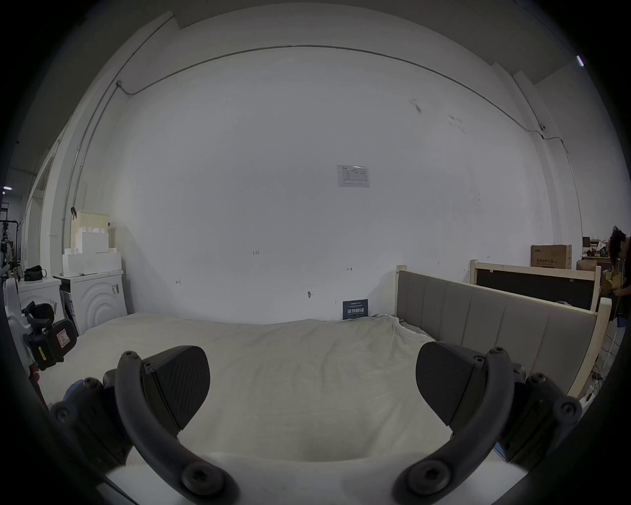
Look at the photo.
* **range to the spot at pixel column 216, row 101 (mm):** 1127
* **range to the spot at pixel column 171, row 294 (mm):** 1133
* **range to the spot at pixel column 328, row 227 (mm):** 1205
* **range to the spot at pixel column 469, row 184 (mm):** 1276
